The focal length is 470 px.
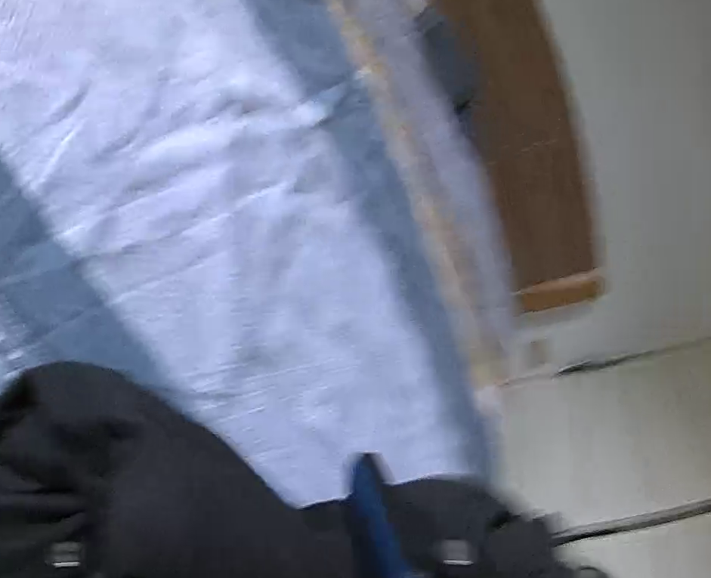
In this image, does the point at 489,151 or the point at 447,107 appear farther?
the point at 489,151

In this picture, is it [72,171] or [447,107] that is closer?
[72,171]

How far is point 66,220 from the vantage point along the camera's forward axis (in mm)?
147

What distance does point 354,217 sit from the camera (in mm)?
458

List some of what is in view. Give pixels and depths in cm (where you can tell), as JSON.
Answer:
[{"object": "black garment", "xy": [146, 499]}, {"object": "bed", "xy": [131, 84], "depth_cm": 19.6}]

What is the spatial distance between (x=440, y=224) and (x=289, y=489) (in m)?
0.876

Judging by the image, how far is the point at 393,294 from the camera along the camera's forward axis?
527 millimetres

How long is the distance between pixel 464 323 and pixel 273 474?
862mm

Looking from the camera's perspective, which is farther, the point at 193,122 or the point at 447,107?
the point at 447,107

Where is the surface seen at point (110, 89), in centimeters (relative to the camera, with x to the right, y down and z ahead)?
(-10.8, -9.7, 18.1)

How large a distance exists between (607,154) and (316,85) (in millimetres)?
1383

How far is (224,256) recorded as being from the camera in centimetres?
23.8

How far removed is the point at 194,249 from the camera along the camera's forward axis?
0.216 meters

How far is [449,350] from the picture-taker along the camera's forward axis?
0.796 m

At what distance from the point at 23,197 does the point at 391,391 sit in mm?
377

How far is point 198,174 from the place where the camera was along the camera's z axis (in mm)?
232

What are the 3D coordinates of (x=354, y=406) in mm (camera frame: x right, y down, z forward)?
(1, 91, 356)

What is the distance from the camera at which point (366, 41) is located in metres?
0.849
